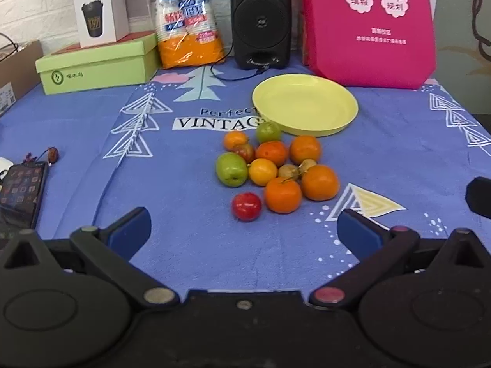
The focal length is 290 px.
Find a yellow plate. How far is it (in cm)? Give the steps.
Pixel: (304, 104)
Opposite edges: (252, 101), (358, 108)
Span in the image = sqrt((358 - 252)^2 + (108 - 101)^2) = 106 px
Actual span ≈ 18.6 cm
Depth = focal length * actual span / span in the image = 290 * 18.6 / 106 = 50.9 cm
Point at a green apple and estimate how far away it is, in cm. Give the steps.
Pixel: (231, 167)
Opposite edges: (232, 152), (232, 186)
Span in the image = 186 - 152 = 34 px
Actual span ≈ 4.2 cm
Depth = focal length * actual span / span in the image = 290 * 4.2 / 34 = 35.8 cm
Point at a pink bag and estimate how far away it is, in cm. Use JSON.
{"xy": [369, 25], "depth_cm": 52.9}
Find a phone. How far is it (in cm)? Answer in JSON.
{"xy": [16, 211], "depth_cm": 29.7}
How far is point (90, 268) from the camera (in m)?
0.071
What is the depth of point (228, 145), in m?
0.413
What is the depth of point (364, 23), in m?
0.527
